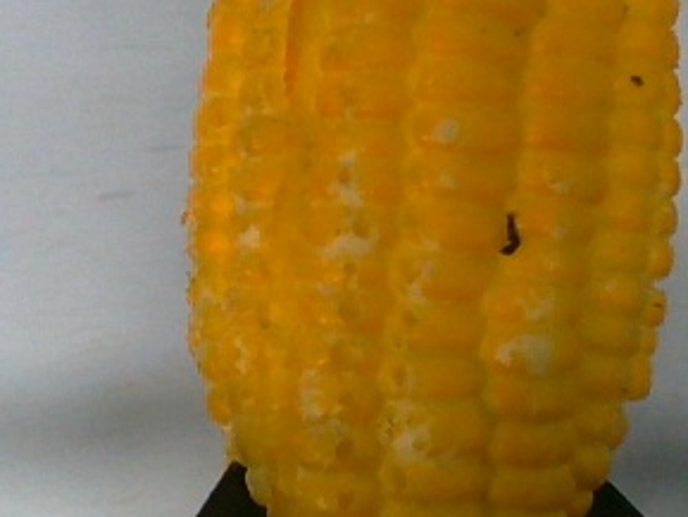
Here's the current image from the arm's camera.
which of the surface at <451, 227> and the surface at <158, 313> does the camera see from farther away surface at <158, 313>
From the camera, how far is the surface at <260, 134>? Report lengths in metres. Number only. 0.081
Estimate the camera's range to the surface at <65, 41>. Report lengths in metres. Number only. 0.147
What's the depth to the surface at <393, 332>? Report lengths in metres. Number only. 0.076
